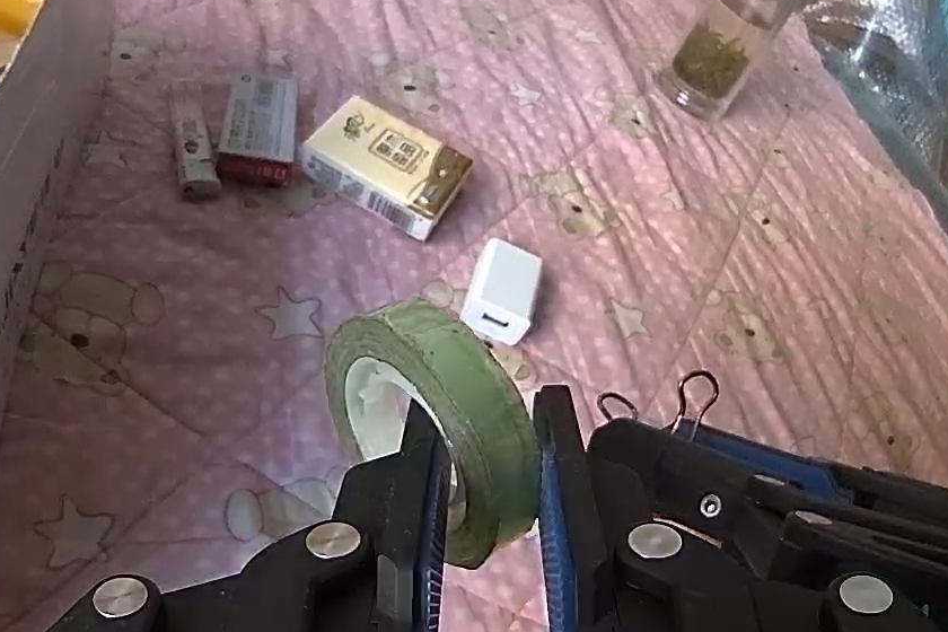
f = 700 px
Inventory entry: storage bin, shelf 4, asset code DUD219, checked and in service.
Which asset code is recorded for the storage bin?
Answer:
DUD219
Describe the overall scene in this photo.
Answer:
A black gripper with two jaws is positioned around a roll of tape above a patterned fabric decorated with bears and stars. Several small items lie beyond it, including a small block with a USB port, a few small boxes and a clear container with something greenish inside.
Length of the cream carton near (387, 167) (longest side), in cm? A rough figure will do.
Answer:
8 centimeters
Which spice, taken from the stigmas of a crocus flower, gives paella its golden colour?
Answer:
Saffron
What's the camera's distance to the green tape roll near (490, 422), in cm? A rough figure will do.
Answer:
10 centimeters
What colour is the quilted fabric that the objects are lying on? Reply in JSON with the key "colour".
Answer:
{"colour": "pink"}
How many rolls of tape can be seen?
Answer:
Just one
